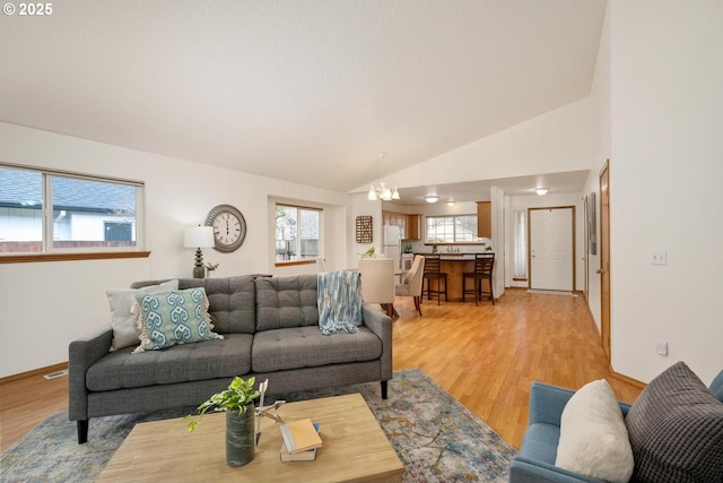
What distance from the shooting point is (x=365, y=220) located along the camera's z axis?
7.38 metres

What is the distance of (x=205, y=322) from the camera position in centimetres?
258

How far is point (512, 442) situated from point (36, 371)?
4151mm

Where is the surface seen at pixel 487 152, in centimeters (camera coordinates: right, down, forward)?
(214, -151, 567)

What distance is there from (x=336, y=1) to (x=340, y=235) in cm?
528

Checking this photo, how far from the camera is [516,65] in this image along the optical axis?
12.0 ft

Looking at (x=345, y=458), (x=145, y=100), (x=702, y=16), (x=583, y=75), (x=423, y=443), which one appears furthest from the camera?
(x=583, y=75)

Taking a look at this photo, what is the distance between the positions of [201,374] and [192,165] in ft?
10.4

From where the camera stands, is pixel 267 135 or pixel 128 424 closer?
pixel 128 424

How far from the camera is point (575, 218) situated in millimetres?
7477

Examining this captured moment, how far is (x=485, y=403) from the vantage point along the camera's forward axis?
8.38ft

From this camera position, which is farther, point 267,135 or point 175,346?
point 267,135

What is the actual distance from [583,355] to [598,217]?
5.47 feet

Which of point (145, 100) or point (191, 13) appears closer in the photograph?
point (191, 13)

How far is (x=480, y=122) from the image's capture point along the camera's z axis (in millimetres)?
5027

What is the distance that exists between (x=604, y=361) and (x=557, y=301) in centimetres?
352

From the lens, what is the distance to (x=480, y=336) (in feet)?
14.1

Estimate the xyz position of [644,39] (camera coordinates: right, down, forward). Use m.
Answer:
(2.35, -1.68, 2.78)

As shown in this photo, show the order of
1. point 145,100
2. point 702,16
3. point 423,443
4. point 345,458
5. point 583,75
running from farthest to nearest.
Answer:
point 583,75, point 145,100, point 702,16, point 423,443, point 345,458

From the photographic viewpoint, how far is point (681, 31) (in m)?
2.56

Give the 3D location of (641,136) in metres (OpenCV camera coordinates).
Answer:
(2.35, -0.88, 2.80)

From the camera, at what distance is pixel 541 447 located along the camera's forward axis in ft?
4.26

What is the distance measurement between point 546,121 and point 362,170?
10.1 ft
